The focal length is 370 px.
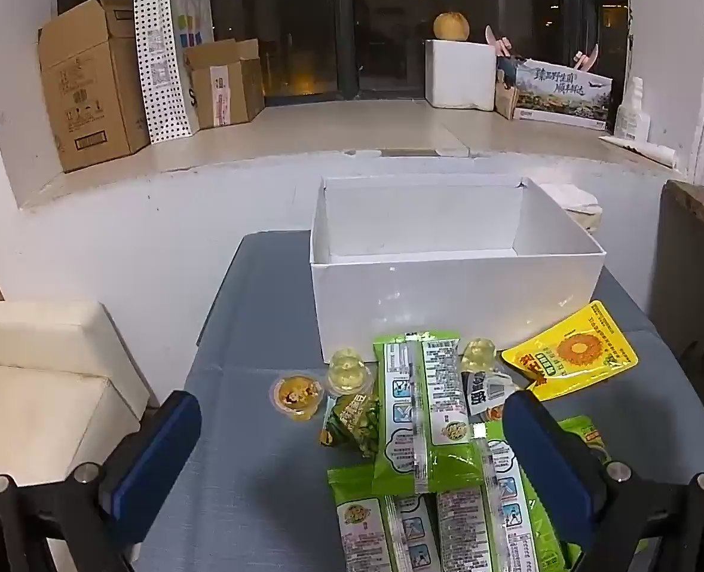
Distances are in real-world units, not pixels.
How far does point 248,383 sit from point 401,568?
0.228 m

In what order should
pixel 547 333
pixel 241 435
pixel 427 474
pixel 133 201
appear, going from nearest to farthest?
1. pixel 427 474
2. pixel 241 435
3. pixel 547 333
4. pixel 133 201

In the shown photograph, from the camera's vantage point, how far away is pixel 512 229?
0.506m

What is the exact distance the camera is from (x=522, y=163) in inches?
21.16

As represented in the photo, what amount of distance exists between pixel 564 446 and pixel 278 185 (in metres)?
0.548

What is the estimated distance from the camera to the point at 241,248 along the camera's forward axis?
0.567 m

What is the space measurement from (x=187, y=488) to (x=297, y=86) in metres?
1.028

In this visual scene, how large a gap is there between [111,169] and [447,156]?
656 millimetres

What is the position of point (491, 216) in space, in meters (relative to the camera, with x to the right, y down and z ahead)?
(0.199, -0.099, 0.494)

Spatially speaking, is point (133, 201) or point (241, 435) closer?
point (241, 435)

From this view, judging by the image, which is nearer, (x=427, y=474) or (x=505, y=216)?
(x=427, y=474)

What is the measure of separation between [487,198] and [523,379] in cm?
26.0

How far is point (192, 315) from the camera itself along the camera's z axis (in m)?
0.709

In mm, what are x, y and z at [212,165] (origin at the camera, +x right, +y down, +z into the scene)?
(-223, -192, 535)

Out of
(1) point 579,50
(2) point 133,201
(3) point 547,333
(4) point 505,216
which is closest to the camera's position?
(3) point 547,333

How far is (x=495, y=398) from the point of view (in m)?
0.268

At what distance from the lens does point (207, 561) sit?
204mm

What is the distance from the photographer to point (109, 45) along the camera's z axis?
516 millimetres

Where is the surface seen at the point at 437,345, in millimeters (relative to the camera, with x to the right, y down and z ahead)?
(74, 51, 310)

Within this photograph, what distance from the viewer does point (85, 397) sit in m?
0.621

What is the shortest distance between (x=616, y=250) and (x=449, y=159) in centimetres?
44.1

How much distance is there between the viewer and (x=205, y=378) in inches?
13.97

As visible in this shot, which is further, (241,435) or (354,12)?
(354,12)
